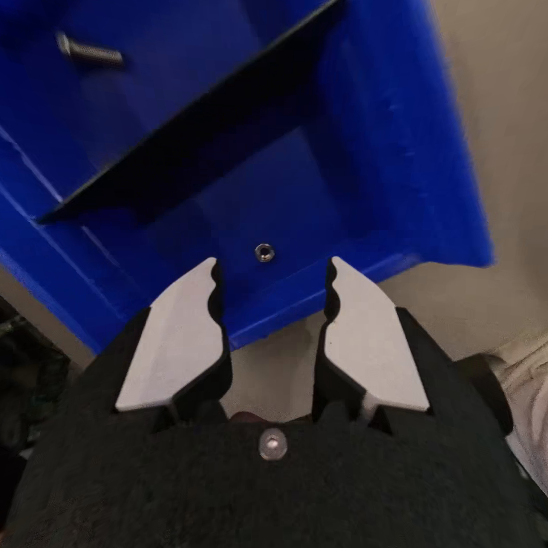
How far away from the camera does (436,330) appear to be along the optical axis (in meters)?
0.246

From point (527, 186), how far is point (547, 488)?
0.405 meters

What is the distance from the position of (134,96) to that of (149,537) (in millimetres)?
239

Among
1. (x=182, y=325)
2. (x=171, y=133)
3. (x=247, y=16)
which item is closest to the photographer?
(x=182, y=325)

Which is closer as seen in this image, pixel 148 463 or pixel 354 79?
pixel 148 463

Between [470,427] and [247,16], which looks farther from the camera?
[247,16]

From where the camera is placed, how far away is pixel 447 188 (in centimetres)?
11.4

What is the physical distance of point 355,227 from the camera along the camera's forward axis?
210 mm

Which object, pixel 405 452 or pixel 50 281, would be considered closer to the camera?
pixel 405 452

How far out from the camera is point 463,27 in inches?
6.34

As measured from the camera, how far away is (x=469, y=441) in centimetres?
5.2

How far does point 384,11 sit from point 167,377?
152mm

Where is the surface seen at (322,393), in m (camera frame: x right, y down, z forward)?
(0.016, 0.038, 0.077)

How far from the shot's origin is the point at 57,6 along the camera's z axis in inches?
6.43

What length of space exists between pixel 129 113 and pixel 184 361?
203 millimetres

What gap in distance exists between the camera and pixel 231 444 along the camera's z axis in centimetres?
4.9

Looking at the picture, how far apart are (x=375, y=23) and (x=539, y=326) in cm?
30.8

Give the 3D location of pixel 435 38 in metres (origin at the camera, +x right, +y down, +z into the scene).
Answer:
(0.057, -0.084, 0.086)

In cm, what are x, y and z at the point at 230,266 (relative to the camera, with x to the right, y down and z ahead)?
(-4.1, -0.6, 22.9)

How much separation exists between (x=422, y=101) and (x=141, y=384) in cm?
14.6

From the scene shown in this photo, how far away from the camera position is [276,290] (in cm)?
22.2

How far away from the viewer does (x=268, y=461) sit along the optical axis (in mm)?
46

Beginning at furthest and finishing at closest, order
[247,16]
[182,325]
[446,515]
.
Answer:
[247,16]
[182,325]
[446,515]
